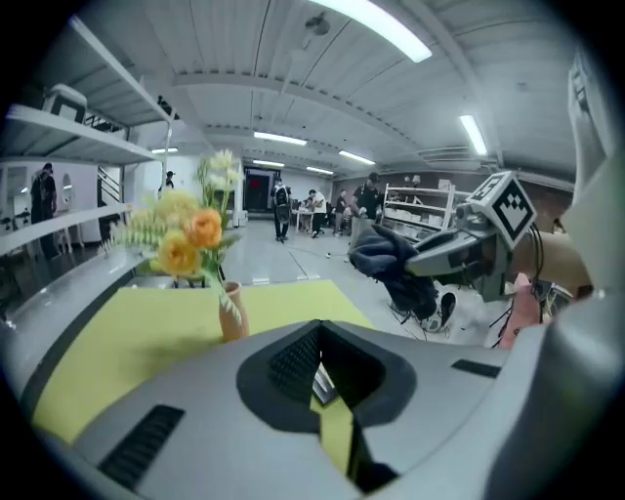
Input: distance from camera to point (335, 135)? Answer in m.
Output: The distance from the camera to point (335, 135) is 3.20 metres.
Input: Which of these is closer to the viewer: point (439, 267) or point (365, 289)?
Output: Of point (439, 267) and point (365, 289), the lower depth value goes to point (439, 267).
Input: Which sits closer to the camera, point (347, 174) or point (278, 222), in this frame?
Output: Between point (347, 174) and point (278, 222), the one that comes first in depth is point (278, 222).
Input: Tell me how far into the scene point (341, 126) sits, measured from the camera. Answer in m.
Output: Measured from the camera, point (341, 126) is 2.73 metres away.
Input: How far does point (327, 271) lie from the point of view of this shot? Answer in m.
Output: From where the picture was taken, point (327, 271) is about 2.44 metres away.
